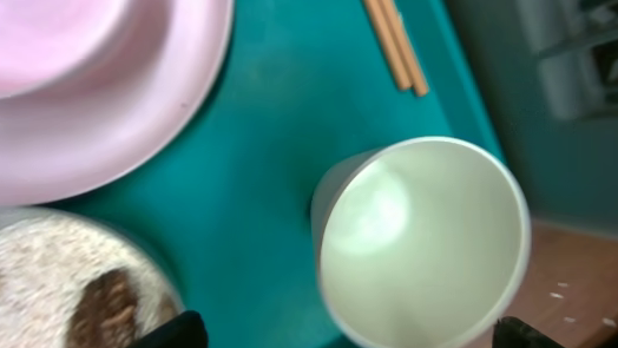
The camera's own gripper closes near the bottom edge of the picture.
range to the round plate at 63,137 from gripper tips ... 0.163 m.
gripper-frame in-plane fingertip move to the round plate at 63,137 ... 0.130 m to the left, then 0.021 m up.
